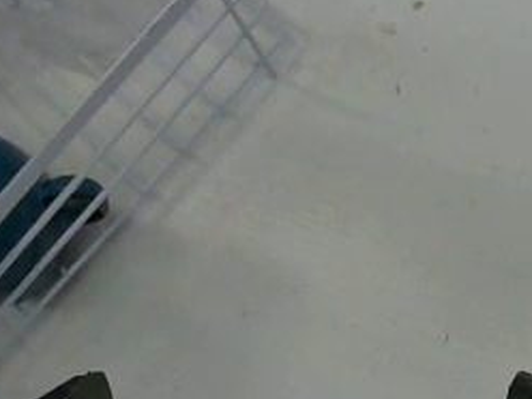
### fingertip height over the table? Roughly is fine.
10 inches

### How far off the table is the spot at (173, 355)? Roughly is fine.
0 inches

